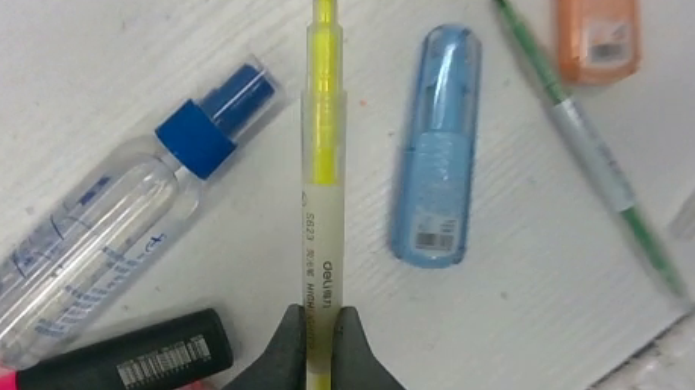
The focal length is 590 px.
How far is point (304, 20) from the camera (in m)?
0.206
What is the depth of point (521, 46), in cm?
21.3
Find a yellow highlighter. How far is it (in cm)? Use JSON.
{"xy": [323, 99], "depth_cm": 12.8}
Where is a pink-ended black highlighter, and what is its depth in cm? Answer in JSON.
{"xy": [97, 380], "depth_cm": 20.8}
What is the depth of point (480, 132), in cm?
21.9
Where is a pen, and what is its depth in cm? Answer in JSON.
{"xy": [577, 131], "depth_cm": 22.0}
